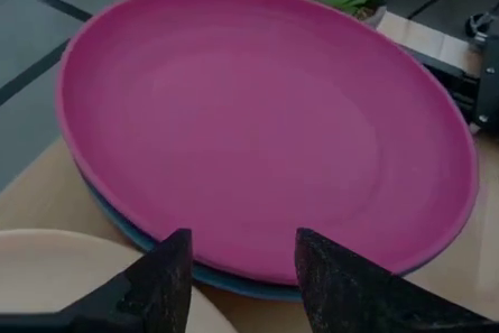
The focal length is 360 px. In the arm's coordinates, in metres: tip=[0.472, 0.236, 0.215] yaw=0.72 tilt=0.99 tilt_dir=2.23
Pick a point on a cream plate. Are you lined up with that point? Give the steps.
Cream plate: at (12, 283)
Where the gripper would land if lowered vertically: (243, 267)
Offset right in the picture ≈ -0.089 m
Offset up in the picture ≈ 0.006 m (measured in the arm's xy plane; from this camera angle, the point appears below the landing spot)
Picture right, in the arm's axes = (cos(yaw), sin(yaw)) = (cos(0.72), sin(0.72)) = (0.752, 0.659)
Picture up, in the arm's axes = (-sin(yaw), cos(yaw)) = (-0.659, 0.752)
Move = offset right × picture right + offset up × picture up = -0.089 × (0.752, 0.659) + 0.006 × (-0.659, 0.752) = (-0.071, -0.054) m
Goal = tip + move = (0.472, 0.236) + (-0.071, -0.054) = (0.401, 0.182) m
Length of the move = √((-0.071)² + (-0.054)²) = 0.089 m
Lined up (within 0.02 m)? 0.089 ≥ 0.02, so no
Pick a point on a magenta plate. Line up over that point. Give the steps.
Magenta plate: at (270, 126)
Where the gripper would land if lowered vertically: (243, 267)
Offset right in the picture ≈ 0.022 m
Offset up in the picture ≈ 0.090 m
Picture right, in the arm's axes = (cos(yaw), sin(yaw)) = (cos(0.72), sin(0.72)) = (0.752, 0.659)
Picture up, in the arm's axes = (-sin(yaw), cos(yaw)) = (-0.659, 0.752)
Move = offset right × picture right + offset up × picture up = 0.022 × (0.752, 0.659) + 0.090 × (-0.659, 0.752) = (-0.043, 0.082) m
Goal = tip + move = (0.472, 0.236) + (-0.043, 0.082) = (0.429, 0.318) m
Length of the move = √((-0.043)² + 0.082²) = 0.093 m
Already lined up (within 0.02 m)? 0.093 ≥ 0.02, so no
